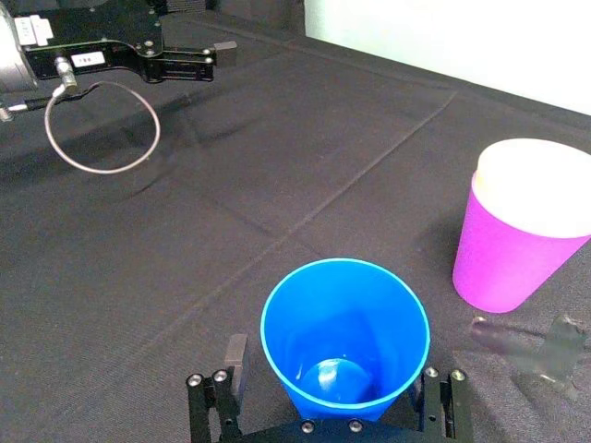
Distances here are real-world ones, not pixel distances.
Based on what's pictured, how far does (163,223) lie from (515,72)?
672 millimetres

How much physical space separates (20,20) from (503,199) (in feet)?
1.09

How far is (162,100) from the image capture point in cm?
46.1

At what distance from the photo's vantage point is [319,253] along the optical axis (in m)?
0.27

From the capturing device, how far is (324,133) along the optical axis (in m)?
0.39

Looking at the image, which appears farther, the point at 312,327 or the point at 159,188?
the point at 159,188

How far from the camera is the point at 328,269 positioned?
16.3 cm

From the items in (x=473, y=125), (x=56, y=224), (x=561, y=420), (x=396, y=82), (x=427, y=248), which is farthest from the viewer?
(x=396, y=82)

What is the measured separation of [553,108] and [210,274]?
0.41m

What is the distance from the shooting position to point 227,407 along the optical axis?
14.0cm

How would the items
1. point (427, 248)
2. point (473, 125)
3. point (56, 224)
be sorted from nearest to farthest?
point (427, 248) → point (56, 224) → point (473, 125)

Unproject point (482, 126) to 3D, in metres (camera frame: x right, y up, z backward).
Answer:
(0.194, 0.106, -0.382)

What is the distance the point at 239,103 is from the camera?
17.48 inches

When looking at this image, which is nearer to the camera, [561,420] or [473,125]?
[561,420]

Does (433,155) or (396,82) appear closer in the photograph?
(433,155)

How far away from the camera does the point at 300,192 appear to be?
0.32m

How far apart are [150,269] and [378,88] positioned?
34.7 centimetres

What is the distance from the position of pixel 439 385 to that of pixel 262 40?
59.8 cm

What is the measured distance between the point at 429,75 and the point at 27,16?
42.7cm

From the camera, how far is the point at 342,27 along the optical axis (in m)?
0.86

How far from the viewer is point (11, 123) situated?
43.4 cm

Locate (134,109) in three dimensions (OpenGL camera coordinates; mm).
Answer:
(-202, 145, -444)

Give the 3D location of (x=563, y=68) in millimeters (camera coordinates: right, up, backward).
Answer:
(439, 264, -598)
